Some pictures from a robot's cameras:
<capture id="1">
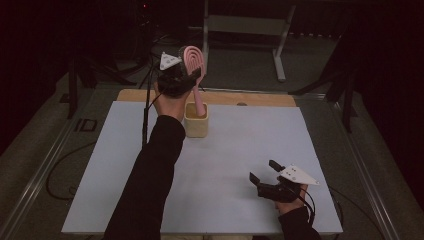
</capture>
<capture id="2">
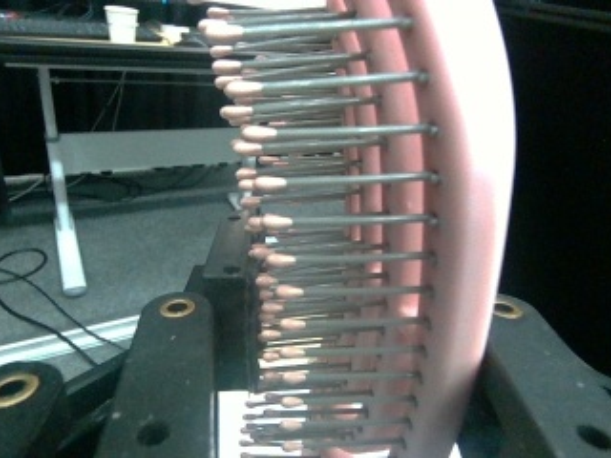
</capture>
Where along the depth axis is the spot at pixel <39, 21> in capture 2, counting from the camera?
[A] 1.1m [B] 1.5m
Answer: [A]
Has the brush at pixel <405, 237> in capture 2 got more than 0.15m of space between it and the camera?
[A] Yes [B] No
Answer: [B]
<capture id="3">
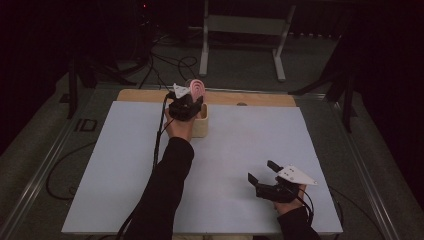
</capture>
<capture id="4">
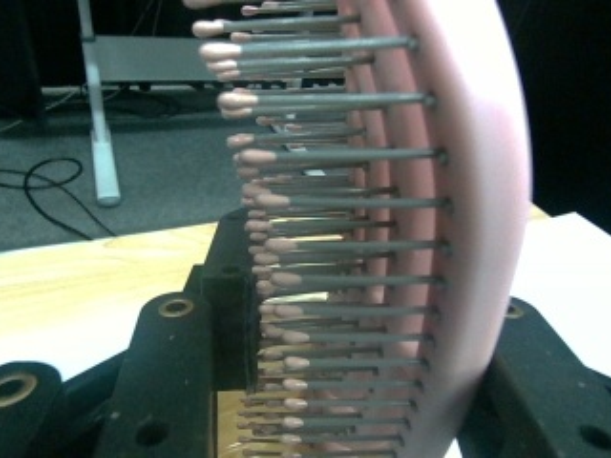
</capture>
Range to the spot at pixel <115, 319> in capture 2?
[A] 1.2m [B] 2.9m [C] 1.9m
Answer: [A]
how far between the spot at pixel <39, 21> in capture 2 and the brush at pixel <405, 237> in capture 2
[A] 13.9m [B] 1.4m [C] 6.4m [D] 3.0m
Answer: [B]
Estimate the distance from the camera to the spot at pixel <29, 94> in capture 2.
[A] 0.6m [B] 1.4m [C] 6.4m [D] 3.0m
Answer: [B]
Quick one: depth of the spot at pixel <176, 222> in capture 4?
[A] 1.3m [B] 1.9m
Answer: [A]
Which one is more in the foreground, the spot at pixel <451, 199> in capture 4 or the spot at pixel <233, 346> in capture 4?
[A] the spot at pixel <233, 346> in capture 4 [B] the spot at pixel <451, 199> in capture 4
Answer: [B]
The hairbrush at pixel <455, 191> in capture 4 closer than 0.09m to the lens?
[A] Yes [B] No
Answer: [A]
